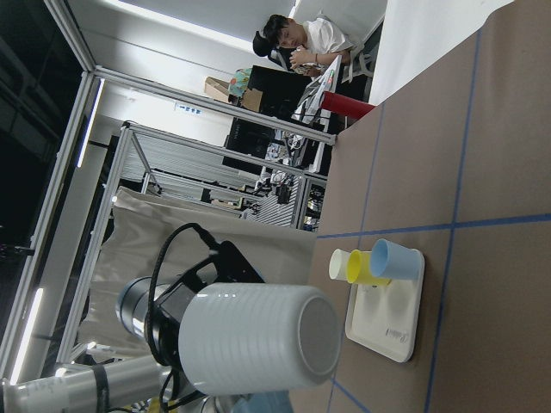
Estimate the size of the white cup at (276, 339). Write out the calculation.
Physical span ≈ 13.0 cm
Edges: (178, 339), (339, 339)
Span in the image = 339 - 178 = 161 px
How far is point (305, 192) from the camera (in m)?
2.13
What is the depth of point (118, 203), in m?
1.91
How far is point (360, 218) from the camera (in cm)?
113.7
